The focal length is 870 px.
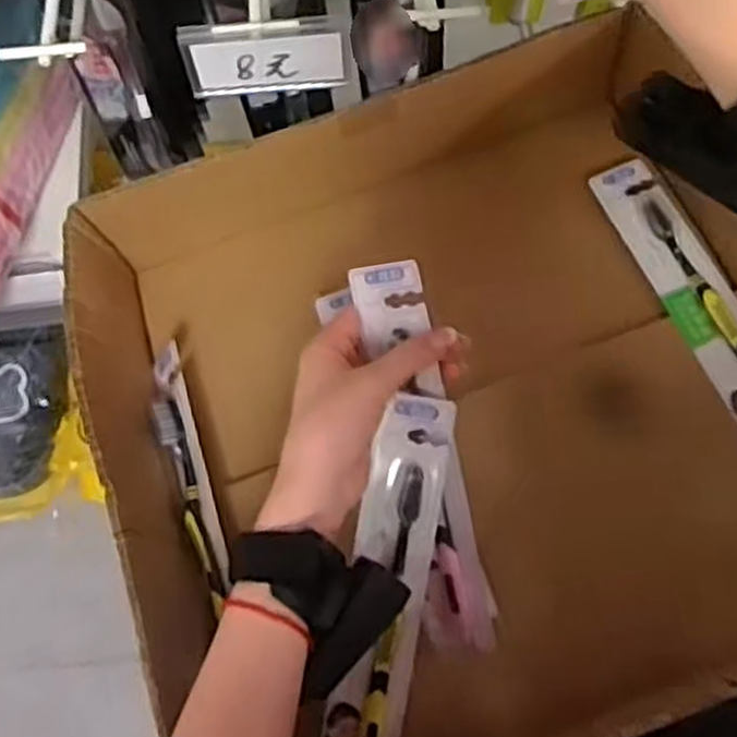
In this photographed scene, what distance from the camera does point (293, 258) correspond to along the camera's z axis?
66.9 cm

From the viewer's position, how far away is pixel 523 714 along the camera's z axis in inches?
21.14

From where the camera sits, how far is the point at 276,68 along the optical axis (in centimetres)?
40.4

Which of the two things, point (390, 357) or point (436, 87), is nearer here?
point (390, 357)

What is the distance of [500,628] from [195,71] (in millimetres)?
370

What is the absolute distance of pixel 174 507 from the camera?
574mm

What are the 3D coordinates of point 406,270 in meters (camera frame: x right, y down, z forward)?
(0.021, -0.056, 0.487)

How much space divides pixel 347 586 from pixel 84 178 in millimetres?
386

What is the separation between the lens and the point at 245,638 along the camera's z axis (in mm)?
423

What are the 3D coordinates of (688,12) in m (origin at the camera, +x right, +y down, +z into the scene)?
(0.111, -0.123, 0.284)

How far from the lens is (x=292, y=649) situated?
433mm

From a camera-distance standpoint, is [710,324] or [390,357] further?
[710,324]

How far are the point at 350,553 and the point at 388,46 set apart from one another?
0.313m

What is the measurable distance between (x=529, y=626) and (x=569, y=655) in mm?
27

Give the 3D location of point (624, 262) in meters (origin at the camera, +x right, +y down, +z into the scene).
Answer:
(0.179, -0.076, 0.604)

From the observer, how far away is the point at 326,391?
46.6 centimetres

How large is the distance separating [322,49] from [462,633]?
34.0cm

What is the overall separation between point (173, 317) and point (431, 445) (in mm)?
241

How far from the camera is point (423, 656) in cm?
55.7

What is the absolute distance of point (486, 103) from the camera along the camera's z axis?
0.570 metres
